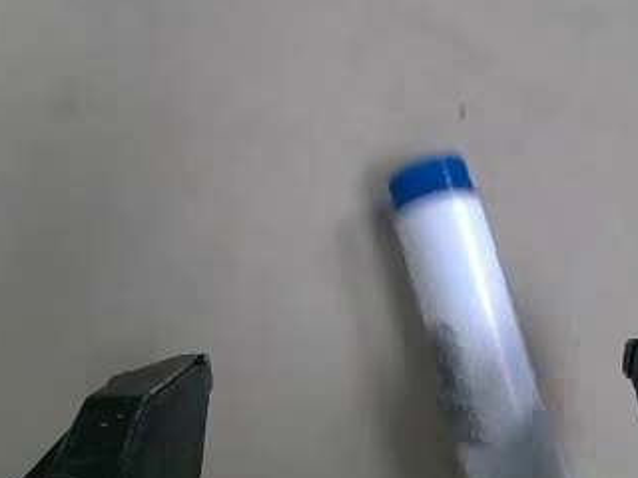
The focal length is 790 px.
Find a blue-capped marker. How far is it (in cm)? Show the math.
Pixel: (491, 425)
Edge pixels: (456, 463), (552, 434)
Apparent size = √((552 − 456)² + (463 − 434)²) = 100 px
True size ≈ 1.4 cm
Distance = focal length × true size / apparent size = 790 × 1.4 / 100 = 11.1 cm
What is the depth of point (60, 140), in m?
0.138
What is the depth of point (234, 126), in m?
0.138
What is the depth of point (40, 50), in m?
0.141
